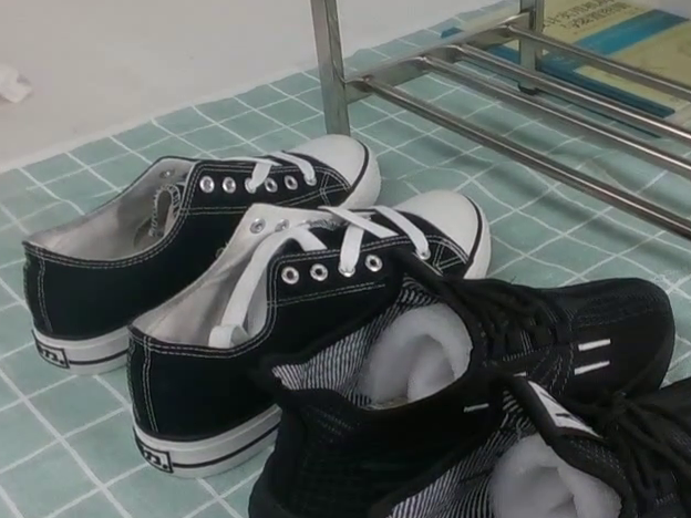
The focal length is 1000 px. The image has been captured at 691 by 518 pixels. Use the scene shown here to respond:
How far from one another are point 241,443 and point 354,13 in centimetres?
73.7

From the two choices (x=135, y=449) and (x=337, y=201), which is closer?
(x=135, y=449)

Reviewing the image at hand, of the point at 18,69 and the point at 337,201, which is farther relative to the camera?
the point at 18,69

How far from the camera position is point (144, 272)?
588mm

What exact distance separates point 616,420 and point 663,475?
0.098 ft

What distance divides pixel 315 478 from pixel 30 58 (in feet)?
2.558

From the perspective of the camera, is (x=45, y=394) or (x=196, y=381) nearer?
(x=196, y=381)

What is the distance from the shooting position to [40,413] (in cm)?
58.9

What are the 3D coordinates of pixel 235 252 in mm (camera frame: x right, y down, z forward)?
(-60, -3, 559)

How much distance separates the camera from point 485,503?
1.415 ft

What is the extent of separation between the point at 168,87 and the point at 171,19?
0.202m

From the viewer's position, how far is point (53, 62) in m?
1.074

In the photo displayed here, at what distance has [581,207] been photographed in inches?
29.40

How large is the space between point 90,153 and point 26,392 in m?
0.312

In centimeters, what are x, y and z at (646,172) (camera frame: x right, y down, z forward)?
(23.8, -6.9, 78.4)

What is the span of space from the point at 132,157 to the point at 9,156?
0.117 m

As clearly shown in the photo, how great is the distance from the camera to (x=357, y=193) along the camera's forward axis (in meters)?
0.669

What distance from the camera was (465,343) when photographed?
0.465m

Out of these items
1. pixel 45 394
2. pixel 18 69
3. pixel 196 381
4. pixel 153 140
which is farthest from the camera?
pixel 18 69

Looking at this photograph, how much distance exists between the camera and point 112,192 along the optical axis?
806 mm

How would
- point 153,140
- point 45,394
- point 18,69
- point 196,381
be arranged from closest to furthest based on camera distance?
point 196,381
point 45,394
point 153,140
point 18,69

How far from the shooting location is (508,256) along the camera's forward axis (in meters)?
0.698

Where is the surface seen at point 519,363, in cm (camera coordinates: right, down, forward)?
(8.5, 5.1, 48.1)
